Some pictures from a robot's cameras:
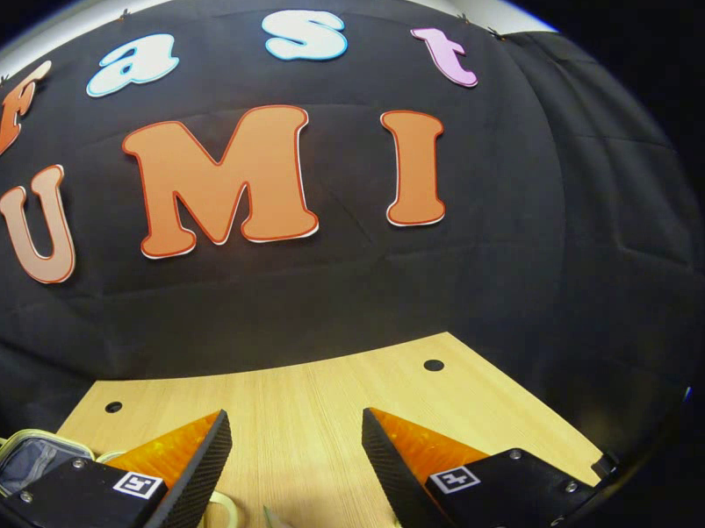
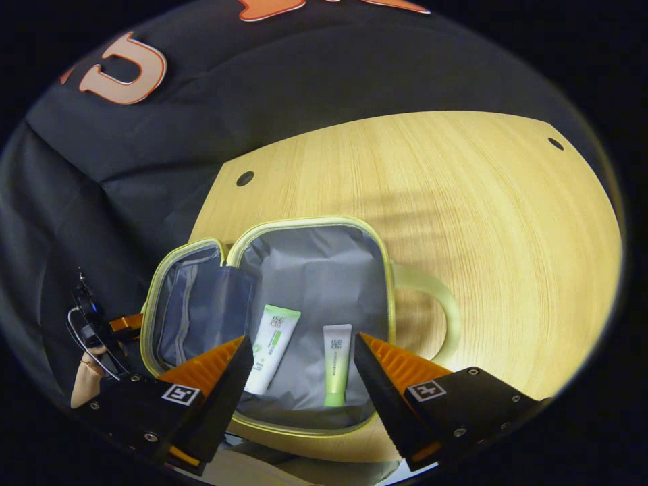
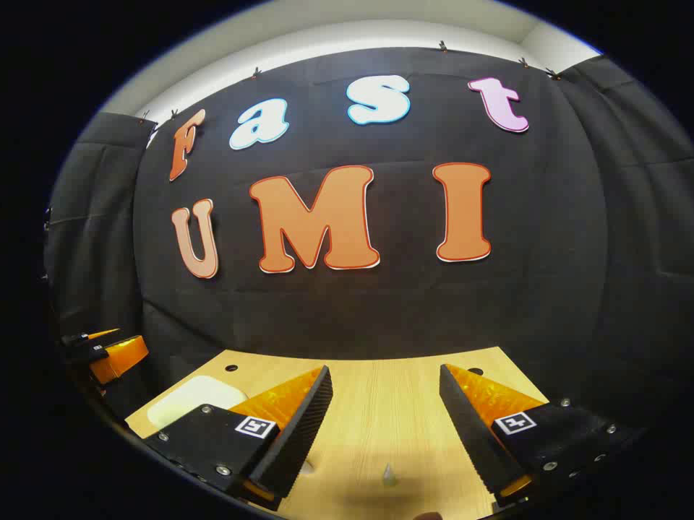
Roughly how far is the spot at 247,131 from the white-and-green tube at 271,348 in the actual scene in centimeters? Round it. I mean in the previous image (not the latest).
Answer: 55
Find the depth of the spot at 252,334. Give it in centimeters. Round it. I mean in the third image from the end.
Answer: 61
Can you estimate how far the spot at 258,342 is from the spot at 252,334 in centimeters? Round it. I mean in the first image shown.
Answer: 3
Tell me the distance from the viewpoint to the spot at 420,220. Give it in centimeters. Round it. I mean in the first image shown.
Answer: 66
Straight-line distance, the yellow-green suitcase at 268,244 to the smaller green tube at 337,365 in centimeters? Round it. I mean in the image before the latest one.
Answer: 22
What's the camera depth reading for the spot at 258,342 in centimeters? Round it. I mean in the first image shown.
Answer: 63
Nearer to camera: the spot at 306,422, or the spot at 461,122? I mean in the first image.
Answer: spot at 306,422
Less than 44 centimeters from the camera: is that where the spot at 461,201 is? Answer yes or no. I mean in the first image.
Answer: no
